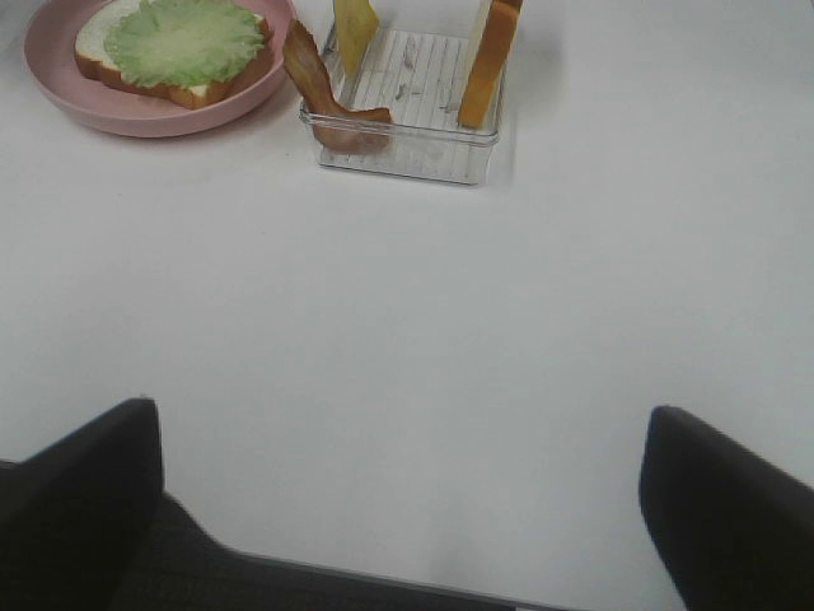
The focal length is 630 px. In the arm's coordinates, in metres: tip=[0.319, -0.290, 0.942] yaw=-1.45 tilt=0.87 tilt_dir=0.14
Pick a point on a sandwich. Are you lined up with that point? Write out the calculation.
Sandwich: at (193, 54)
Where the gripper would land, going straight down: (409, 562)
Error right in the image ≈ -0.156 m
Error up in the image ≈ 0.348 m
Image right, in the arm's axes = (cos(yaw), sin(yaw)) = (cos(-1.45), sin(-1.45)) = (0.121, -0.993)
Image up, in the arm's axes = (-sin(yaw), cos(yaw)) = (0.993, 0.121)
Move = error right · image right + error up · image up = -0.156 · (0.121, -0.993) + 0.348 · (0.993, 0.121) = (0.327, 0.197) m
Goal = tip + move = (0.319, -0.290) + (0.327, 0.197) = (0.646, -0.093) m
Length of the move = √(0.327² + 0.197²) = 0.382 m
Lined up (within 0.02 m)? 0.382 ≥ 0.02, so no
